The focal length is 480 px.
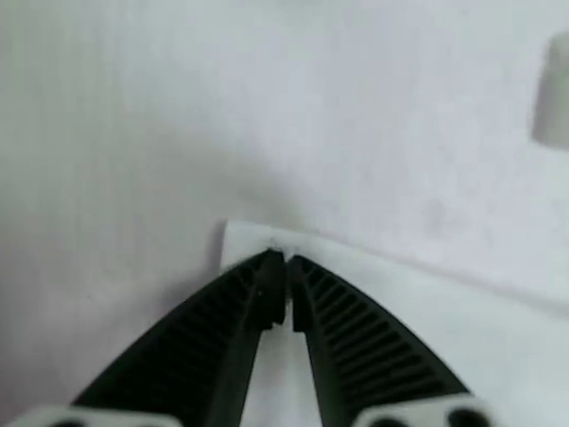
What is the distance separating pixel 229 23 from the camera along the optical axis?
116 mm

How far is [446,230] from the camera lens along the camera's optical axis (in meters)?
0.12

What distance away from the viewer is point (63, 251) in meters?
0.13

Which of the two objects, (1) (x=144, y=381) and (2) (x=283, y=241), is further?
(2) (x=283, y=241)

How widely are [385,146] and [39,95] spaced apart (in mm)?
87

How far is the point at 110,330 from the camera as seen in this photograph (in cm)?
13.4

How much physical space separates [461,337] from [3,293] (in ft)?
0.40

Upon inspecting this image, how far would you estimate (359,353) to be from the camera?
3.70 inches

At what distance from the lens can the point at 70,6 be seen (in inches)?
4.65

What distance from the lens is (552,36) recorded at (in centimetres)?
11.1

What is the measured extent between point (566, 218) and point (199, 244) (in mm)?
94

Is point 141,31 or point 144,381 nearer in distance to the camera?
point 144,381

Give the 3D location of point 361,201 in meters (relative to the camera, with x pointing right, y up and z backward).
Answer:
(0.020, 0.003, -0.123)

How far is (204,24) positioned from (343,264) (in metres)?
0.07

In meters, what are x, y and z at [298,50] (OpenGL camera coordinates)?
(0.003, 0.040, -0.116)

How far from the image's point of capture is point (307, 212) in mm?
125

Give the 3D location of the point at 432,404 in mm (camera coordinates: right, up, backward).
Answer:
(24, -31, -78)

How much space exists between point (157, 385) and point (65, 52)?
8.3 cm

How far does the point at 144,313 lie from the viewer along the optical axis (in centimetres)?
13.3

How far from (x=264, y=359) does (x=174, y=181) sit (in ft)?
0.17
